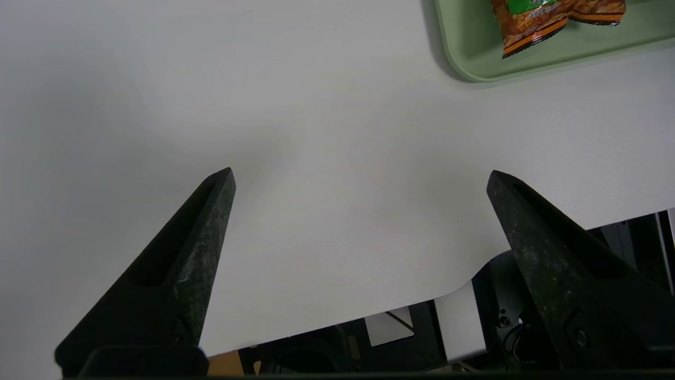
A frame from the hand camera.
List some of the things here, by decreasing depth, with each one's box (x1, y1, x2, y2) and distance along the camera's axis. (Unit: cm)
- green plastic tray: [436, 0, 675, 82], 27.2 cm
- brown snack packet: [491, 0, 577, 58], 23.4 cm

